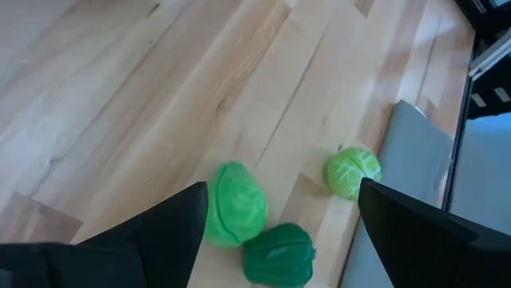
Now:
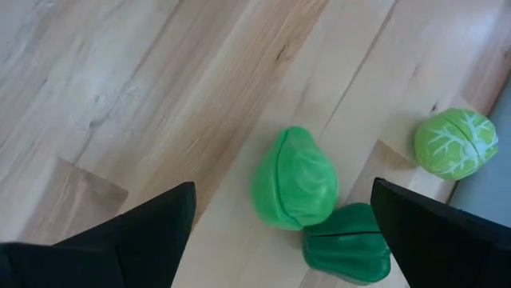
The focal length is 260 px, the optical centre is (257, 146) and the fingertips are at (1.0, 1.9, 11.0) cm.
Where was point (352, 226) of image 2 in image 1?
[284, 239]
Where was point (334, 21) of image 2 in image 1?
[261, 82]
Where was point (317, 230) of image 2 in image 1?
[253, 245]
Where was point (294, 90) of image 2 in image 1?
[232, 133]
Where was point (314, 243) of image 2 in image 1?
[253, 257]
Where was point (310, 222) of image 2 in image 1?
[247, 236]
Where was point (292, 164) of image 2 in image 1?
[229, 189]
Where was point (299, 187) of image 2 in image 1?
[235, 208]
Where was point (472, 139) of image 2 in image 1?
[362, 168]
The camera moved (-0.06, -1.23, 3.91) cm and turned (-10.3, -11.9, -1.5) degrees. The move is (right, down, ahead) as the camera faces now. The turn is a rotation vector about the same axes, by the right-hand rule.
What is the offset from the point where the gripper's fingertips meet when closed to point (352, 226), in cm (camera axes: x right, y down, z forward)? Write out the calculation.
Match in image 1: (284, 239)
Lens distortion: small
With the camera's turn undone = (284, 239) rotated by (10.3, 11.9, 1.5) degrees = (336, 193)
Disparity in y = 193 - 226 = -33 px
Pixels from centre = 193 - 146 = 47 px
Depth = (focal length * move down - pixels from centre * move ahead) / disparity = (260 * (-1.23) - 47 * 3.91) / (-33) = (-319.8 - 183.77) / (-33) = -503.57 / (-33) = 15.3 cm
Right of the camera = (x - centre x) * depth / focal length = (352 - 257) * 15.3 / 260 = 5.6 cm
Down from the camera = (y - centre y) * depth / focal length = (226 - 146) * 15.3 / 260 = 4.7 cm
From the fingertips = (right, down, depth) - fingertips = (5.6, 4.7, 15.3) - (1.0, 1.9, 11.0) = (4.6, 2.8, 4.3) cm
Would closing now pinch that exact spot? no
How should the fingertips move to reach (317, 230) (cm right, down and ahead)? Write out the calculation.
Match in image 1: (253, 245)
Lens distortion: small
With the camera's turn undone = (253, 245) rotated by (10.3, 11.9, 1.5) degrees = (305, 196)
Disparity in y = 196 - 230 = -34 px
Pixels from centre = 196 - 146 = 50 px
Depth = (focal length * move down - pixels from centre * move ahead) / disparity = (260 * (-1.23) - 50 * 3.91) / (-34) = (-319.8 - 195.5) / (-34) = -515.3 / (-34) = 15.2 cm
Right of the camera = (x - centre x) * depth / focal length = (317 - 257) * 15.2 / 260 = 3.5 cm
Down from the camera = (y - centre y) * depth / focal length = (230 - 146) * 15.2 / 260 = 4.9 cm
From the fingertips = (right, down, depth) - fingertips = (3.5, 4.9, 15.2) - (1.0, 1.9, 11.0) = (2.5, 3.0, 4.2) cm
Would closing now pinch that exact spot? no
